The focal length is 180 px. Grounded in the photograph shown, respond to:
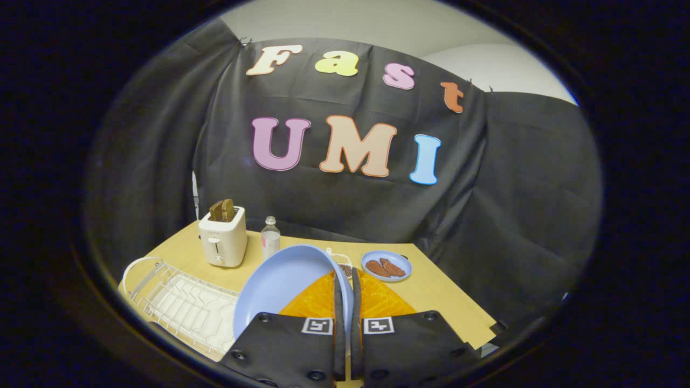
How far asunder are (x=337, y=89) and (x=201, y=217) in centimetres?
114.7

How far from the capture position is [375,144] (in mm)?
799

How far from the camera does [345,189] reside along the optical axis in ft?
2.764

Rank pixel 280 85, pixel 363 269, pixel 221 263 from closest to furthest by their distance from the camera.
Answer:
1. pixel 221 263
2. pixel 363 269
3. pixel 280 85

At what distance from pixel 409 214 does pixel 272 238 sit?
68.2 centimetres

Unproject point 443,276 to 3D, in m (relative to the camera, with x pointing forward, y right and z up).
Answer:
(0.576, 0.388, -0.348)

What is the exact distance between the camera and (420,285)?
0.522m

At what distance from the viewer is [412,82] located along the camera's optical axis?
2.432 feet

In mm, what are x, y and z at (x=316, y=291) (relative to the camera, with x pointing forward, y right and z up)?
(104, -22, -70)

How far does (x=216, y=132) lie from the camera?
0.681m

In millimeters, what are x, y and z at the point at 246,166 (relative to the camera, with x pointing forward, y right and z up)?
(765, -508, 198)

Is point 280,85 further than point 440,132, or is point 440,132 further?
point 440,132

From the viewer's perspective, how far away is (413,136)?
817 millimetres

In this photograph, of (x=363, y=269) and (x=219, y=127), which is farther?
(x=219, y=127)

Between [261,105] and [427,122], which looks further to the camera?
[427,122]

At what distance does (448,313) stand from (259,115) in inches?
48.37

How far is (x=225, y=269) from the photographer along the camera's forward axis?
0.439 meters

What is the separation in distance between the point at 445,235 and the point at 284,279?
995mm

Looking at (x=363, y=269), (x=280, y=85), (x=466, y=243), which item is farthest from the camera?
(x=466, y=243)

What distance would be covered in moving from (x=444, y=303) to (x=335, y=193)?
0.715 m

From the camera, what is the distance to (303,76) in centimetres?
67.4

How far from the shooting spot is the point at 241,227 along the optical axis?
52.3cm

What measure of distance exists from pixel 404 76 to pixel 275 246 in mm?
1150
